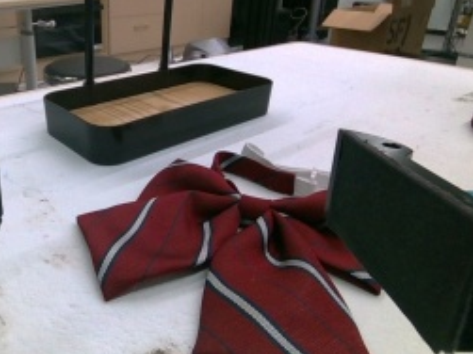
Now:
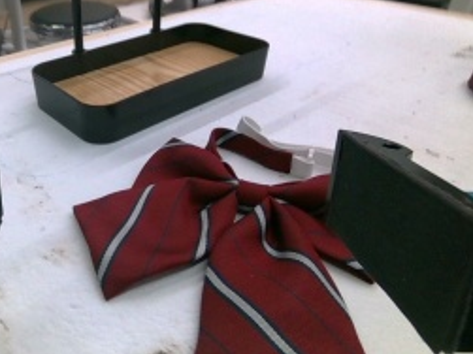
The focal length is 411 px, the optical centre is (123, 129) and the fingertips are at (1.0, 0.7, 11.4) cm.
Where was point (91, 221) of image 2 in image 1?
[94, 229]
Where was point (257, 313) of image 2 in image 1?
[258, 313]
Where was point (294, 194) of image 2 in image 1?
[296, 208]
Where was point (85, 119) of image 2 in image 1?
[92, 140]
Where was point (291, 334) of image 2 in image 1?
[293, 333]
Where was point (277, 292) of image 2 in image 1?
[280, 295]
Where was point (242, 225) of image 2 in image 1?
[244, 235]
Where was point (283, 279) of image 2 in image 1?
[285, 284]
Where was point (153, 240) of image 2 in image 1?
[154, 245]
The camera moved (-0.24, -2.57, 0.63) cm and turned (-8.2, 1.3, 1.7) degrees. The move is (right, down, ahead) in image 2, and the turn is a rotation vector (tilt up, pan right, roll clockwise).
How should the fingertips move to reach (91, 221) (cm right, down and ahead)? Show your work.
Same point in image 1: (94, 229)
Lens distortion: small
Corrected for the turn = (94, 229) rotated by (8.2, -1.3, -1.7) degrees = (87, 169)
Disparity in y = 169 - 221 = -52 px
Pixels from centre = 169 - 129 = 40 px
Depth = (focal length · move down - pixels from centre · move ahead) / disparity = (411 · (-2.57) - 40 · 0.63) / (-52) = (-1056.27 - 25.2) / (-52) = -1081.47 / (-52) = 20.8 cm
Right of the camera = (x - centre x) · depth / focal length = (91 - 123) · 20.8 / 411 = -1.6 cm
Down from the camera = (y - centre y) · depth / focal length = (221 - 129) · 20.8 / 411 = 4.7 cm
Offset = (right, down, depth) - fingertips = (-1.6, 4.7, 20.8) - (1.0, 0.7, 11.4) = (-2.6, 4.0, 9.4) cm
Would the fingertips close on that exact spot? no
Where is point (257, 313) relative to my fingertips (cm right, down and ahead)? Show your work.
Same point in image 1: (258, 313)
Lens distortion: small
Corrected for the turn = (258, 313) rotated by (8.2, -1.3, -1.7) degrees = (246, 242)
Disparity in y = 242 - 313 = -71 px
Pixels from centre = 242 - 129 = 113 px
Depth = (focal length · move down - pixels from centre · move ahead) / disparity = (411 · (-2.57) - 113 · 0.63) / (-71) = (-1056.27 - 71.19) / (-71) = -1127.46 / (-71) = 15.9 cm
Right of the camera = (x - centre x) · depth / focal length = (257 - 123) · 15.9 / 411 = 5.2 cm
Down from the camera = (y - centre y) · depth / focal length = (313 - 129) · 15.9 / 411 = 7.1 cm
Offset = (right, down, depth) - fingertips = (5.2, 7.1, 15.9) - (1.0, 0.7, 11.4) = (4.2, 6.4, 4.5) cm
Would the fingertips close on that exact spot? no
